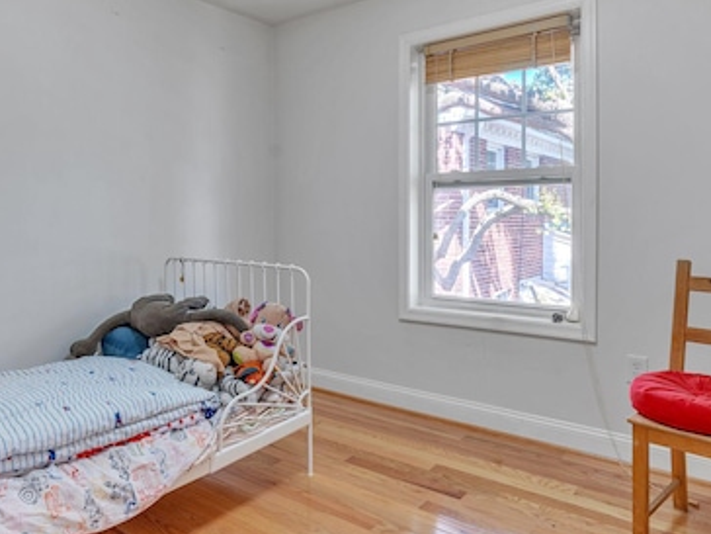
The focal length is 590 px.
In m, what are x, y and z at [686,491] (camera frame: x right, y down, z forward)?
(1.20, 0.82, 2.36)

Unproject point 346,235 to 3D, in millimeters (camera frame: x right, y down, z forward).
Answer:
(-67, -189, 3470)

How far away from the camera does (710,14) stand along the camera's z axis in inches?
96.7

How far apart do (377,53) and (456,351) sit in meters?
1.68

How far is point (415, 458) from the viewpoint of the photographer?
8.92ft

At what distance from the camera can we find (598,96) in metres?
2.70

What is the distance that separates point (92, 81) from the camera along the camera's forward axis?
2649 millimetres

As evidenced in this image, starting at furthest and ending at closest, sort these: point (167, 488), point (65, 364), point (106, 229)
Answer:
point (106, 229), point (65, 364), point (167, 488)

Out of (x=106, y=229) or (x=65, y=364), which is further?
(x=106, y=229)

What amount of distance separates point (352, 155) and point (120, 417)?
2050mm

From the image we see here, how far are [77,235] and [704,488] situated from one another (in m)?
2.89

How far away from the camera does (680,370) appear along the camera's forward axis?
88.4 inches

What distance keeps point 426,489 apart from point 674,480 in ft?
2.92

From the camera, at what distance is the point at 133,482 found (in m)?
1.79

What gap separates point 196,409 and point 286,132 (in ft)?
6.81

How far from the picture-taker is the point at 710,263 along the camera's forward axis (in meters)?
2.53

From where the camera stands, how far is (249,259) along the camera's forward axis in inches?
141

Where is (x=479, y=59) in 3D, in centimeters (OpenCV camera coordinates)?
(62, -106, 303)

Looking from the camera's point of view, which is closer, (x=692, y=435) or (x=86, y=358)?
(x=692, y=435)

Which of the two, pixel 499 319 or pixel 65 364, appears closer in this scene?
pixel 65 364

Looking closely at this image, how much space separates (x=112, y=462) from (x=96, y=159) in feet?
4.97

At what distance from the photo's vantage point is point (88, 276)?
268 cm

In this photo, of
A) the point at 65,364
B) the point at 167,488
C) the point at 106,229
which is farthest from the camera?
the point at 106,229
